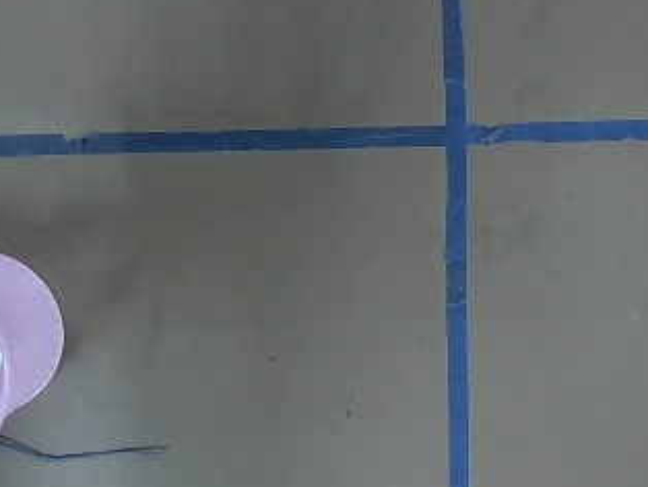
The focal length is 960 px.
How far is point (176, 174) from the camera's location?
475mm

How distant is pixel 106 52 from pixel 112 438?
192 millimetres

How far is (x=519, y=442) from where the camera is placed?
488 mm

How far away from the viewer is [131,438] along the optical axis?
48.9 centimetres

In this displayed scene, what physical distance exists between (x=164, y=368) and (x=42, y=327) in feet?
0.205

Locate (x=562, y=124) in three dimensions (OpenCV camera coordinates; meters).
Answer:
(0.118, -0.059, 0.472)

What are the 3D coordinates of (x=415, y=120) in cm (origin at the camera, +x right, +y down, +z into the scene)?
(4.5, -6.1, 47.3)

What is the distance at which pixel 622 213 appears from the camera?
0.477 m

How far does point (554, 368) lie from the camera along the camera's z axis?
1.590 feet

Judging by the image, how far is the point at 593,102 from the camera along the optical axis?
47.1 centimetres

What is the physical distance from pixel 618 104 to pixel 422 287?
13.3 cm

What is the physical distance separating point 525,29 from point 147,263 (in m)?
0.219

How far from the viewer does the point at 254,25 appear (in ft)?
1.536

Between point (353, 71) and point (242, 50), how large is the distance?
5.5 centimetres

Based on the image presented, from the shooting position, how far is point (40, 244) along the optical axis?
1.571 feet

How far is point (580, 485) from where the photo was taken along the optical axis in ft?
1.610

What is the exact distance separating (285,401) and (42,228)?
0.148 m

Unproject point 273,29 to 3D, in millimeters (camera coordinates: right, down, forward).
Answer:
(-24, -104, 468)
